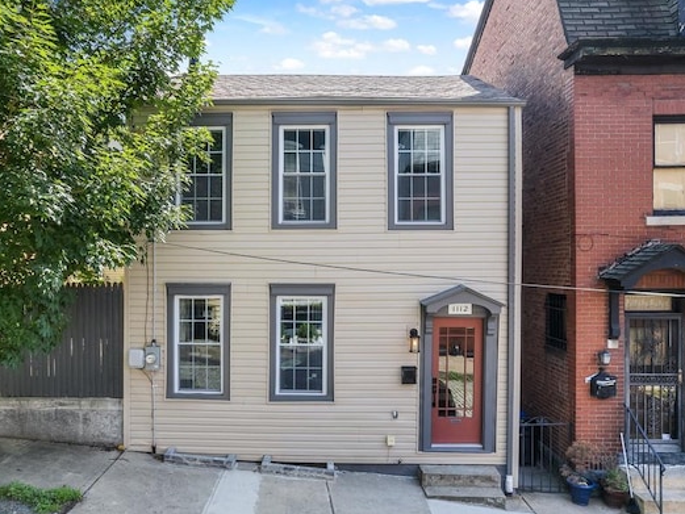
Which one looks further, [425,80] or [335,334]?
[425,80]

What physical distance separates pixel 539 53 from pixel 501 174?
333 cm

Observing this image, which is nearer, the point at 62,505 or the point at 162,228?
the point at 62,505

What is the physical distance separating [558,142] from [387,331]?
177 inches

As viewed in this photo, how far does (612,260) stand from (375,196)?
3.88 meters

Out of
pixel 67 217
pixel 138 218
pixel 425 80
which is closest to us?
pixel 67 217

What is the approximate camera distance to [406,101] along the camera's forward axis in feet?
25.7

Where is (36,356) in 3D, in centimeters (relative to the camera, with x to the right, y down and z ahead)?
(-491, 160, 756)

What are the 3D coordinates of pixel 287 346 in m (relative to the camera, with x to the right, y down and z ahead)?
(-0.91, 1.46, 7.97)

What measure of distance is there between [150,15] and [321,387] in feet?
19.9

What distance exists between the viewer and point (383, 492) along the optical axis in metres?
7.24

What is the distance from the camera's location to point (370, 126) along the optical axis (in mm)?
7943

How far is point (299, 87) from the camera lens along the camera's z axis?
337 inches

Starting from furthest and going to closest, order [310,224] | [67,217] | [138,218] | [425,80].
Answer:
[425,80] > [310,224] > [138,218] > [67,217]

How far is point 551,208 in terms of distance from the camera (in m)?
9.00

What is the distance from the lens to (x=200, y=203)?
7.90m

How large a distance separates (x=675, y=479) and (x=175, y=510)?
7300 millimetres

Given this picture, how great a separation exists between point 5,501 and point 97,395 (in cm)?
213

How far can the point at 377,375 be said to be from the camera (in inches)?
313

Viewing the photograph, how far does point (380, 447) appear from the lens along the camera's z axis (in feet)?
26.0

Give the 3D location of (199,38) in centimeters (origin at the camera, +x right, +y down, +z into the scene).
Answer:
(-204, -310, 677)

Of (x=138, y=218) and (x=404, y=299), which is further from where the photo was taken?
(x=404, y=299)

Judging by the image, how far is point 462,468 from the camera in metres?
7.83
